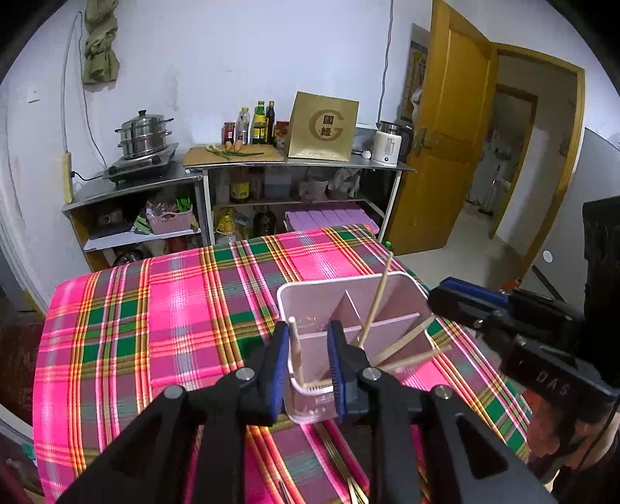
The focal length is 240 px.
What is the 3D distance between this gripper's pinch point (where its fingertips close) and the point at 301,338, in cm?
7.1

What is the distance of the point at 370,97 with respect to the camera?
125.2 cm

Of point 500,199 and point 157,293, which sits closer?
point 157,293

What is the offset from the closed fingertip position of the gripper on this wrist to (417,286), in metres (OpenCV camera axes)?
(0.118, -0.013, 0.105)

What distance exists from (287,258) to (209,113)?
1135mm

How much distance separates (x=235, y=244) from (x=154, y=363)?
301 millimetres

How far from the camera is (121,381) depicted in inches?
8.87

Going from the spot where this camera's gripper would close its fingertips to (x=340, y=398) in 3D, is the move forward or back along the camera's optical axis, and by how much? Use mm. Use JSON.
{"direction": "back", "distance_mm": 59}

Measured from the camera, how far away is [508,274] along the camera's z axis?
178.0 cm

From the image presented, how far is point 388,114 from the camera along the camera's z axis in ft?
4.480

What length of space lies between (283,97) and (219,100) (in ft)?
1.203

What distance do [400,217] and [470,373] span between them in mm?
1333

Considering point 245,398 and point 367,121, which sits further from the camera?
point 367,121

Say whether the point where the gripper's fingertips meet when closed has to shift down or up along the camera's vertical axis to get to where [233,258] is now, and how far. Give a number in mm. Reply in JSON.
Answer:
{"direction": "up", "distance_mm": 51}

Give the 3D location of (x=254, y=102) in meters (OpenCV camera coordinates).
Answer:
(-0.296, -0.926, 1.099)

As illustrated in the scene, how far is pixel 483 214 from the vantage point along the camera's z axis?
10.000 ft

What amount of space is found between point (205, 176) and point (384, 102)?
1.282m

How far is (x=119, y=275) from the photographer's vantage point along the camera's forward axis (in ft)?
1.213

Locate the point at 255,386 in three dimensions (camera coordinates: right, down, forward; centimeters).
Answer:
(-1.8, 4.2, 7.5)

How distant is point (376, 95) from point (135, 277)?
165.8 cm

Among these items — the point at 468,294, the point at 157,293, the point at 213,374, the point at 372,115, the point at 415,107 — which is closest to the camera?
the point at 468,294

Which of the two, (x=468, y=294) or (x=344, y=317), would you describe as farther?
(x=344, y=317)

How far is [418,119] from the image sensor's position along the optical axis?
1.084m

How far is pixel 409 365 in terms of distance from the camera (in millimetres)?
198

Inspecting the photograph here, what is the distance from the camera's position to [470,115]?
1.120 meters

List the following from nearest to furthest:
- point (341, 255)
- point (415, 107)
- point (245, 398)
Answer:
point (245, 398), point (341, 255), point (415, 107)

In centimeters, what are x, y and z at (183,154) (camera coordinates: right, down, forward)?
(-66.5, -60.8, 106.7)
